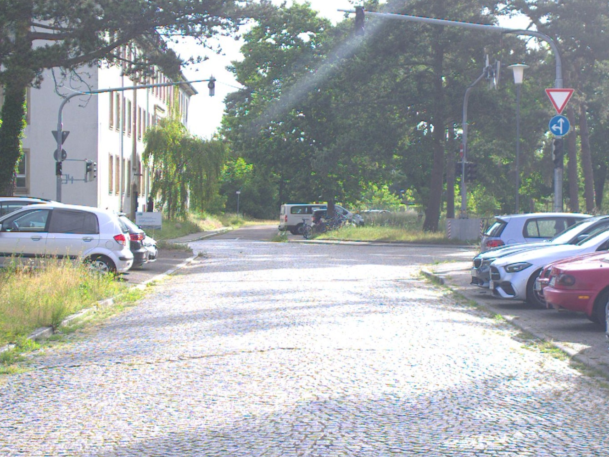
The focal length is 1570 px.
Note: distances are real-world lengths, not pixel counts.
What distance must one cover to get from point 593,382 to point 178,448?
6264 mm

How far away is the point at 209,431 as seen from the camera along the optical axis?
1061 cm

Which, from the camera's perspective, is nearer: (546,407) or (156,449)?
(156,449)

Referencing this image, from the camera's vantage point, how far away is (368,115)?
244ft

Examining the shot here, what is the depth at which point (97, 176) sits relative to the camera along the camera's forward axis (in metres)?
78.5

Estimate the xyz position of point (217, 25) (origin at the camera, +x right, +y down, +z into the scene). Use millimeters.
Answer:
(-2863, -6679, 52012)

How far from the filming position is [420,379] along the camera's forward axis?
14.3 m

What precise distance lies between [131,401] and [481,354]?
222 inches

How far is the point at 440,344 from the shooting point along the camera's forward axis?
18223 mm

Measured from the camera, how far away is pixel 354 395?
12.8 metres

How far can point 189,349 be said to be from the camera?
666 inches

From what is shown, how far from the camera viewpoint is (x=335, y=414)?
1172cm

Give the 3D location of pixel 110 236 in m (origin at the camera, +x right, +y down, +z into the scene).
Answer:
(-3.65, 0.15, 29.54)

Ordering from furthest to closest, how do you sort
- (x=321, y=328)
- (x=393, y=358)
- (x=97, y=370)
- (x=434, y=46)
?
(x=434, y=46) → (x=321, y=328) → (x=393, y=358) → (x=97, y=370)

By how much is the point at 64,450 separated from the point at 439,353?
7.50 metres

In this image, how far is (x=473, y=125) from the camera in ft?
237

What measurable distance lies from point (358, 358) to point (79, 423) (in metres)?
5.16

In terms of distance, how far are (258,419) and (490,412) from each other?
6.19 feet

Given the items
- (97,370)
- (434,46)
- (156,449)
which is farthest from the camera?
(434,46)

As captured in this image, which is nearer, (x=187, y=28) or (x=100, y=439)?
(x=100, y=439)

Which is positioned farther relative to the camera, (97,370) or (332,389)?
(97,370)

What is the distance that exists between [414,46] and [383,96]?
127 inches

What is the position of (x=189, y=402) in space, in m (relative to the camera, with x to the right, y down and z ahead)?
(-0.90, 1.34, 12.20)
